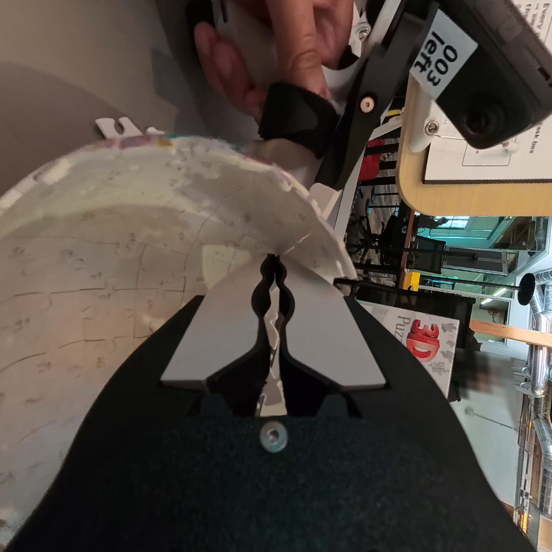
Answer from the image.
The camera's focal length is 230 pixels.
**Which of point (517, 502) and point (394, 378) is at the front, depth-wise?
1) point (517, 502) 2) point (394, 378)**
2

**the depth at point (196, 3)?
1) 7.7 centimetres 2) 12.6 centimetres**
2

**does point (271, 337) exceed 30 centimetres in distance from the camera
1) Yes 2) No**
2

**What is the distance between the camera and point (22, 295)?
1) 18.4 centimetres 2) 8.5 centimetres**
2

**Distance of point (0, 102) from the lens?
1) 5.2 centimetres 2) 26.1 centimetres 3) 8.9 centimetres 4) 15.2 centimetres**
3

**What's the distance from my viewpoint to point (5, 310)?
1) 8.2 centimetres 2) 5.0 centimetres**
1

